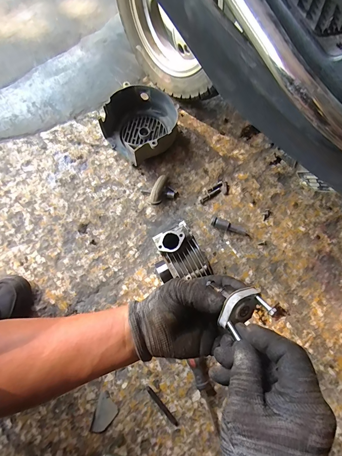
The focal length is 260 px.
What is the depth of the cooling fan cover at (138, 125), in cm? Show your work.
Opposite edges: (137, 85), (137, 166)
Actual span ≈ 19.7 cm
Apparent span = 166 - 85 = 81 px
Distance = focal length * actual span / apparent span = 260 * 19.7 / 81 = 63.2 cm
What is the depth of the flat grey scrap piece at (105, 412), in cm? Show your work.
Opposite edges: (107, 391), (94, 433)
Actual span ≈ 8.0 cm
Apparent span = sqrt((107 - 94)^2 + (433 - 391)^2) = 44 px
Distance = focal length * actual span / apparent span = 260 * 8.0 / 44 = 47.3 cm
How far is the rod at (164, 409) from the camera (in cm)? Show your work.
Opposite edges: (146, 386), (177, 426)
Actual span ≈ 9.5 cm
Apparent span = sqrt((177 - 146)^2 + (426 - 386)^2) = 51 px
Distance = focal length * actual span / apparent span = 260 * 9.5 / 51 = 48.4 cm
